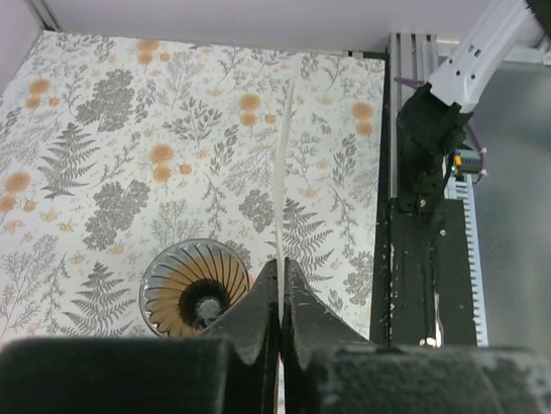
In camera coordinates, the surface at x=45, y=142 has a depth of 69.8 cm.
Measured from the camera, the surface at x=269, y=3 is 77.6 cm away.
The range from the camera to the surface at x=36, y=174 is 66.7 cm.
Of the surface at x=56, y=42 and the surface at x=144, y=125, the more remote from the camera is the surface at x=56, y=42.
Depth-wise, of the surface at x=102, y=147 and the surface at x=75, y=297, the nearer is the surface at x=75, y=297.
